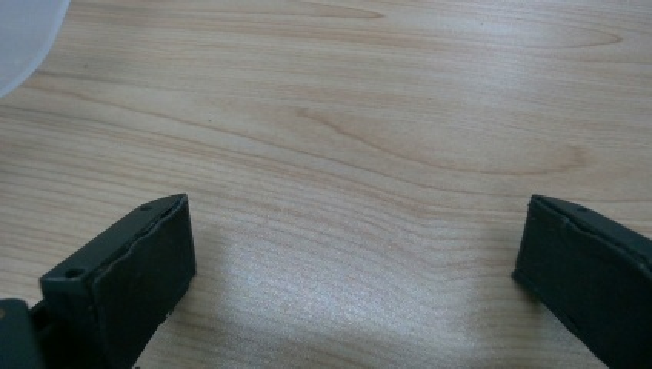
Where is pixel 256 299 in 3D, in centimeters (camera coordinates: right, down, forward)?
(-2.0, 3.3, 9.5)

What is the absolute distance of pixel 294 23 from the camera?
0.488 feet

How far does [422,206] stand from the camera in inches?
4.27

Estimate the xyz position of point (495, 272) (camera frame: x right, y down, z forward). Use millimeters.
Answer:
(50, 26, 98)

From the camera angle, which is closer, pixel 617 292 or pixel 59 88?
pixel 617 292

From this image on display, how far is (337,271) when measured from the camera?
0.099m

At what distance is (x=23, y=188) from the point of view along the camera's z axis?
0.112 meters

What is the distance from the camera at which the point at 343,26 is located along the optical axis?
0.148 meters

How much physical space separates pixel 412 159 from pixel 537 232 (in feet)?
0.157

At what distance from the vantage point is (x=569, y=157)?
4.59 inches

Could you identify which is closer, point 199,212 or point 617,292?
point 617,292

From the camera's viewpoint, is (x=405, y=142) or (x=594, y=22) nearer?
(x=405, y=142)

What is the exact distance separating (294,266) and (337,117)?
57 mm

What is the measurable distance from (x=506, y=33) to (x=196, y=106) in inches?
5.35

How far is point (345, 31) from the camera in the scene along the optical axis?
146mm

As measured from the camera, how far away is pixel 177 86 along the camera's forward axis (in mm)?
132

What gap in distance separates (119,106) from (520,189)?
0.149m
